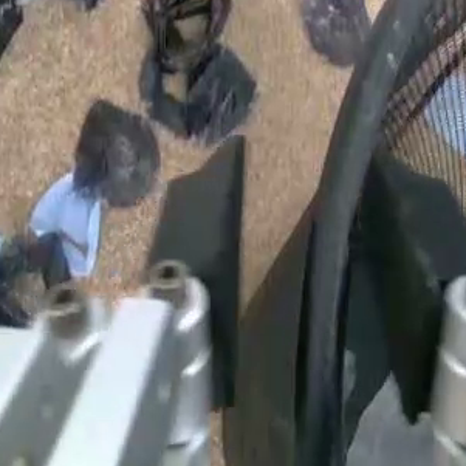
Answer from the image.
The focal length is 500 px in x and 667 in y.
Prompt: Would you say the garbage bag located at (116, 155) is wider than 2 cm? Reply YES or NO.
Response: YES

Prompt: Camera-to-garbage bag located at (116, 155) range in cm?
Response: 35.5

